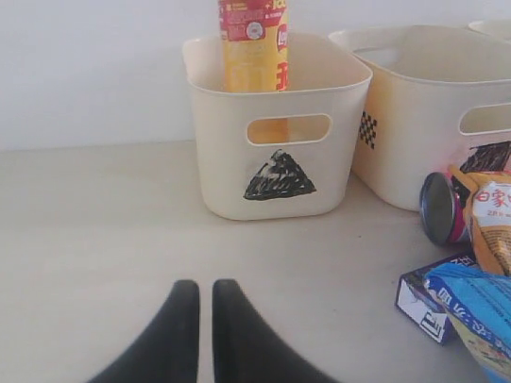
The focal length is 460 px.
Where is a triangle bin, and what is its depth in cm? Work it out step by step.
Position in the image: (229, 141)
Edges: (194, 131), (360, 121)
Size in pixels = sqrt((360 - 194)^2 + (131 - 121)^2) = 166 px
Real size: about 15.7 cm
Depth = focal length * real size / size in pixels = 460 * 15.7 / 166 = 43.5 cm
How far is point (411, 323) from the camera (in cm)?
37.0
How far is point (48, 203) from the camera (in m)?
0.536
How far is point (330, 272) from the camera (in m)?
0.423
